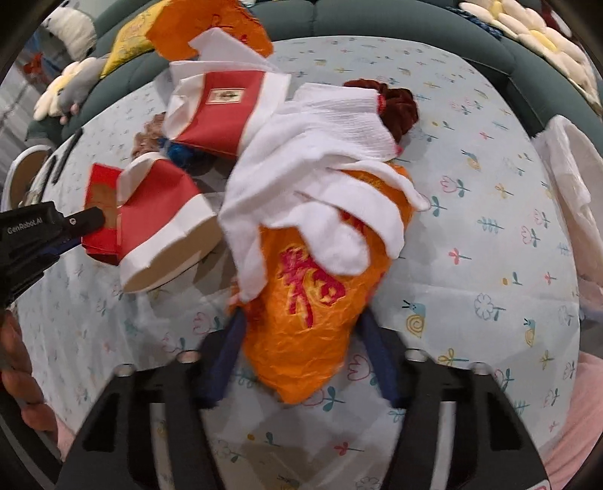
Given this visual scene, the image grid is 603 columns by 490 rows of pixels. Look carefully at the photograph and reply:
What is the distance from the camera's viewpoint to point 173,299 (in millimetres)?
140

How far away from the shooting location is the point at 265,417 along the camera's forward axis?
0.111m

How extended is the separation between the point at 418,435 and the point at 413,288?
0.092 meters

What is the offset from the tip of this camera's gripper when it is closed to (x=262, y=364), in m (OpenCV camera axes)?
(-0.021, 0.017, -0.026)

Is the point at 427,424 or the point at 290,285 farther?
the point at 290,285

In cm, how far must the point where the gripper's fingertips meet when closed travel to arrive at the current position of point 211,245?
7.2

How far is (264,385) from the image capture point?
11.7 cm

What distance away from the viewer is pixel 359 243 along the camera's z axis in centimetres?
9.7

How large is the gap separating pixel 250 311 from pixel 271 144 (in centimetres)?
8.2

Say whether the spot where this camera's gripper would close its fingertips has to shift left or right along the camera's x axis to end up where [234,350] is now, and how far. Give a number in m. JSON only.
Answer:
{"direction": "left", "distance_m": 0.030}

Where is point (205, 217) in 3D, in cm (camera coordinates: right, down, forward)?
(-5.3, -1.9, 11.9)

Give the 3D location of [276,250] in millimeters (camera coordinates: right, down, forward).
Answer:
(-12, -2, 103)

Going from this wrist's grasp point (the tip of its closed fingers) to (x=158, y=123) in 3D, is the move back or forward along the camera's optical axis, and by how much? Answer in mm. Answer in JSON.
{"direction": "forward", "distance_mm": 28}

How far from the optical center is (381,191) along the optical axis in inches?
4.09

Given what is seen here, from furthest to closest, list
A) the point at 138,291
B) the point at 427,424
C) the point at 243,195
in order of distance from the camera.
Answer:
the point at 138,291 > the point at 243,195 > the point at 427,424

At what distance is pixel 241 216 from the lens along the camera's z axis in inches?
3.76

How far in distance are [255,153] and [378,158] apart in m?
0.062

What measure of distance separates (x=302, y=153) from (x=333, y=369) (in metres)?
0.104

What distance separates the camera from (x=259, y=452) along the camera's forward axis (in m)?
0.102

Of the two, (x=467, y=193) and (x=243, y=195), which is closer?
(x=243, y=195)

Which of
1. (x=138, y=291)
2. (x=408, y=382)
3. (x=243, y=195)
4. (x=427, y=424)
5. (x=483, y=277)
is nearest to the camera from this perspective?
(x=427, y=424)

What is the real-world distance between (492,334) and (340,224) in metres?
0.121

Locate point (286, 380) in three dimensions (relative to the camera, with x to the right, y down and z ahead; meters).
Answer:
(-0.008, 0.060, 0.099)

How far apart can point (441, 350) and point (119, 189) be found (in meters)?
0.244

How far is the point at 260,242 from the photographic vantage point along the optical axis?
0.326 feet

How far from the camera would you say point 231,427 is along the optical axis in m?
0.110

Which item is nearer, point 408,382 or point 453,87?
point 408,382
